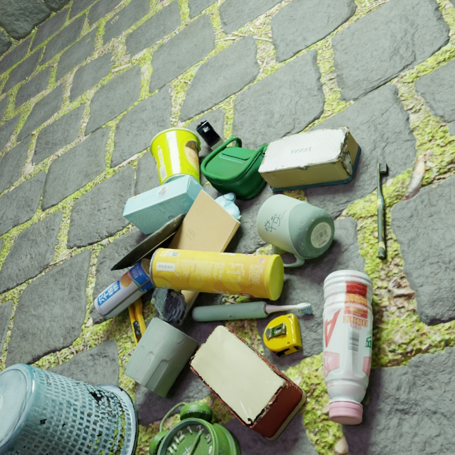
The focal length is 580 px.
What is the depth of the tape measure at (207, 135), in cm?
125.3
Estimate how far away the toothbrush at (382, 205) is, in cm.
88.9
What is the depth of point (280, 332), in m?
0.844
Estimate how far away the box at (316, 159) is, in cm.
102.5
